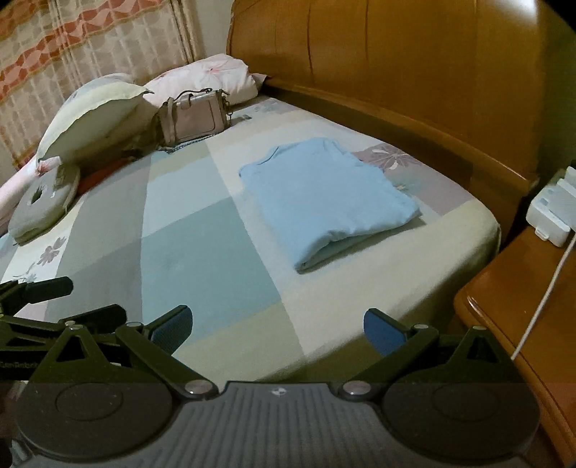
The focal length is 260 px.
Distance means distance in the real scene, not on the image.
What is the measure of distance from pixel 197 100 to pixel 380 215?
2.144ft

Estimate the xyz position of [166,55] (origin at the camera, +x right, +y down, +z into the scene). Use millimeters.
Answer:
(-999, -1709, 1791)

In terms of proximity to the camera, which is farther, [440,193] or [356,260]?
[440,193]

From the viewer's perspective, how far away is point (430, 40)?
27.8 cm

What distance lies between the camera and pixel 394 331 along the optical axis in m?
0.093

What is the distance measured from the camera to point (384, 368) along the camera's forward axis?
0.064 metres

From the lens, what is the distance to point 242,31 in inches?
41.76

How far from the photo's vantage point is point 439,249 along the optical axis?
0.280m

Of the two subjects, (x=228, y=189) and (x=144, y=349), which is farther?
(x=228, y=189)

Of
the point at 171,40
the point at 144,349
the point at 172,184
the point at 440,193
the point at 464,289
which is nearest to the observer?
the point at 144,349

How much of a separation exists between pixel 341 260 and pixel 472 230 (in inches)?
7.39

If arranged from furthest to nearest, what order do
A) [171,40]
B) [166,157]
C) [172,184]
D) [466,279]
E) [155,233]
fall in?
[171,40]
[166,157]
[172,184]
[155,233]
[466,279]

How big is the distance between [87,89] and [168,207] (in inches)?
24.79

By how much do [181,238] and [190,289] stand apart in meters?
0.110

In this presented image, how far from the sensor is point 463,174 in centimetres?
34.3

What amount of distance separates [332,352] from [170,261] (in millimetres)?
254

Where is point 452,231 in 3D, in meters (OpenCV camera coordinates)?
(0.222, -0.022, 0.294)

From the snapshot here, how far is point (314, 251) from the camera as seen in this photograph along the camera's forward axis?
0.287 metres

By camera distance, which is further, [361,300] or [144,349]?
[361,300]

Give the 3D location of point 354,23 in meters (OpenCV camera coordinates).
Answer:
(0.162, -0.479, 0.408)

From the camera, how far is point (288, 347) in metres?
0.247

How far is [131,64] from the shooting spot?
5.604 ft

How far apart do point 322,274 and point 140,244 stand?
12.12 inches
